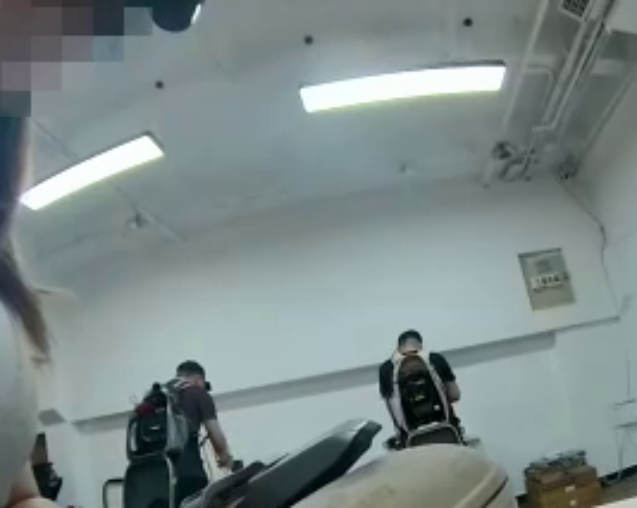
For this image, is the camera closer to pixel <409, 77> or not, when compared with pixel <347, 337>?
yes

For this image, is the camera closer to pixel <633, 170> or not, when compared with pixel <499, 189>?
yes

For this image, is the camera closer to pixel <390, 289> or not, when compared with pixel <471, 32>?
no

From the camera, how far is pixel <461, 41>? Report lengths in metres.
2.23 m

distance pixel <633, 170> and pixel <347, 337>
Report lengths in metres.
2.60 m

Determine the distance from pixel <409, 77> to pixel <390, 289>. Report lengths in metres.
1.59 m

